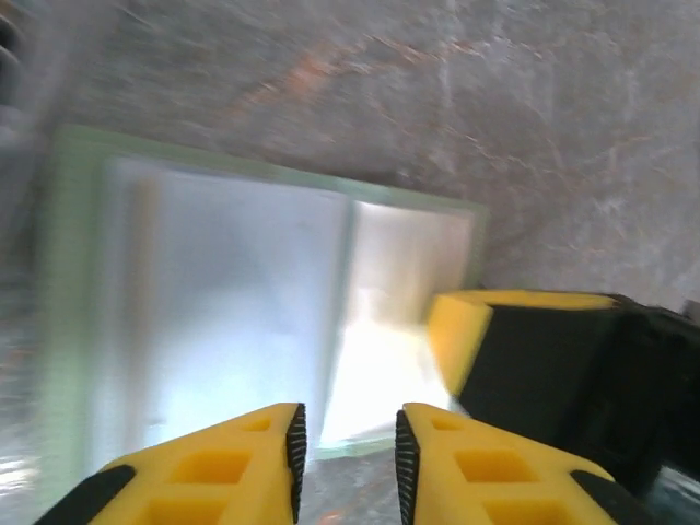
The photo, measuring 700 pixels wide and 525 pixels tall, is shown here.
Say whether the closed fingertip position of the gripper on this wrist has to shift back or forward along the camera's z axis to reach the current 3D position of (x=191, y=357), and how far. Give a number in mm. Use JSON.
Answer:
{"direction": "forward", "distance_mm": 39}

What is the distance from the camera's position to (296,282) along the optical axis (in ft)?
0.488

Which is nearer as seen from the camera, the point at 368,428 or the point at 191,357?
the point at 191,357

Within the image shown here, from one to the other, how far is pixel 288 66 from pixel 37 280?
0.308 feet

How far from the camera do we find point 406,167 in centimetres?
16.7

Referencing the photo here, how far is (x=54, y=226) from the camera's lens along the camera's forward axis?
10.9 cm

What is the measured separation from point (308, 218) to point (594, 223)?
7.28 inches

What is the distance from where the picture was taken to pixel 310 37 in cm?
13.8

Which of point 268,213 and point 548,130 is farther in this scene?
point 548,130

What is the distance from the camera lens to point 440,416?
0.270 feet

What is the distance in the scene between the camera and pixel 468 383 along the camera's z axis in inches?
5.65

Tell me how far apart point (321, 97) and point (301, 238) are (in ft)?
0.156

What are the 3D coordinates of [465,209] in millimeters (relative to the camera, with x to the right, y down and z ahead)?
(53, -24, 188)

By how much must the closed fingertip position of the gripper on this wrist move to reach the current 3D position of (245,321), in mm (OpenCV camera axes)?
(-34, -16, 47)

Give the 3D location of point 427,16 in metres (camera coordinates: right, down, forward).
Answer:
(0.031, -0.093, 0.161)

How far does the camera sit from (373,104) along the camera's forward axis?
0.154m

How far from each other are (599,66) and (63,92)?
0.806 ft

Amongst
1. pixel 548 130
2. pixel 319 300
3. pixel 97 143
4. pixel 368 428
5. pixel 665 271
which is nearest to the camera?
pixel 97 143

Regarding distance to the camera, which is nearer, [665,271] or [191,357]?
[191,357]

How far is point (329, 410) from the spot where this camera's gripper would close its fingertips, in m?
0.071

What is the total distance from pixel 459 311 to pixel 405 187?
0.171ft

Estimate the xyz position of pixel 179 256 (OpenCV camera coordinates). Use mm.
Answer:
(-49, -2, 127)

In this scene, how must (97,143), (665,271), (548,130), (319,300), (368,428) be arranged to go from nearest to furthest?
(97,143) → (319,300) → (368,428) → (548,130) → (665,271)

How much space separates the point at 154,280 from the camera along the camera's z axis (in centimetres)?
12.4

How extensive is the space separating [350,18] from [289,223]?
7.2cm

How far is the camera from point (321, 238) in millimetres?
151

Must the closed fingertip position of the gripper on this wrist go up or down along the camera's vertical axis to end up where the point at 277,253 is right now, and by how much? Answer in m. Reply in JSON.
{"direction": "up", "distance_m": 0.038}
